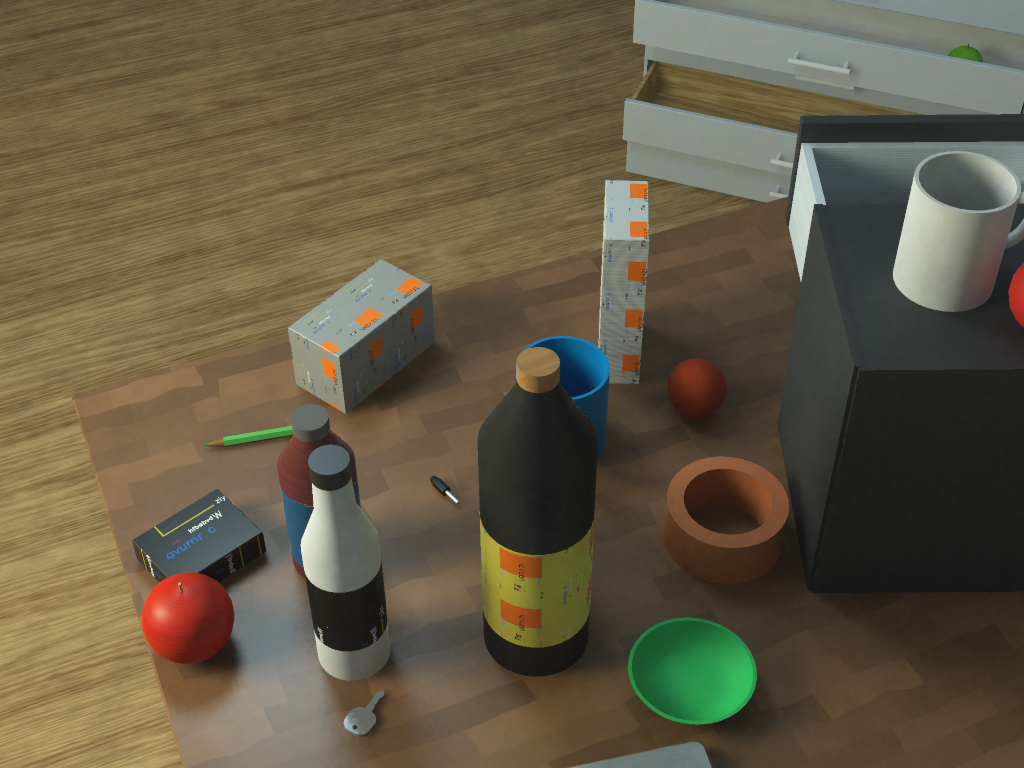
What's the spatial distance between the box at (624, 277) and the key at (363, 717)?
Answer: roughly 46 centimeters
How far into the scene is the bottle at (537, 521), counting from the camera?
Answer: roughly 108 centimeters
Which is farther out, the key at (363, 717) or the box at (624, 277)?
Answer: the box
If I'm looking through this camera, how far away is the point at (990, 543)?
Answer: roughly 123 centimeters
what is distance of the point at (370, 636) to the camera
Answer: roughly 119 centimeters
